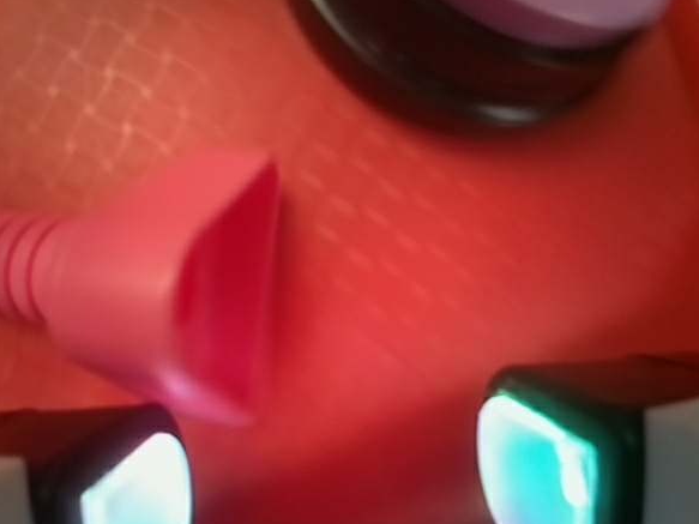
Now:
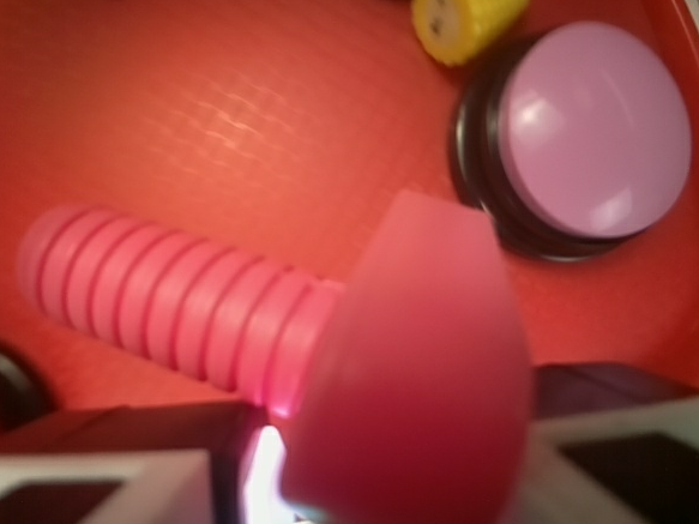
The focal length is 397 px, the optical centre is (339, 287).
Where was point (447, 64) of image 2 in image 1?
out of view
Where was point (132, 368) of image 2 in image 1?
out of view
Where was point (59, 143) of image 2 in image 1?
out of view
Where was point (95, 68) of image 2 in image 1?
out of view
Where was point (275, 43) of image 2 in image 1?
out of view
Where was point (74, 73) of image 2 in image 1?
out of view
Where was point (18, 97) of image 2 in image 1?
out of view
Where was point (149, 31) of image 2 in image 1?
out of view
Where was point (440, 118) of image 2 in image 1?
out of view
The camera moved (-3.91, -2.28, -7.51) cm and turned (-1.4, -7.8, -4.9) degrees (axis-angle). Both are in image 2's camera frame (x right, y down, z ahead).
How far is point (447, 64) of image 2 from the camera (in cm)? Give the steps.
In image 1: out of view, so can't triangulate
Depth: about 15.3 cm
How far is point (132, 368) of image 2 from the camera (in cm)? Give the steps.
In image 1: out of view, so can't triangulate
Depth: about 15.6 cm
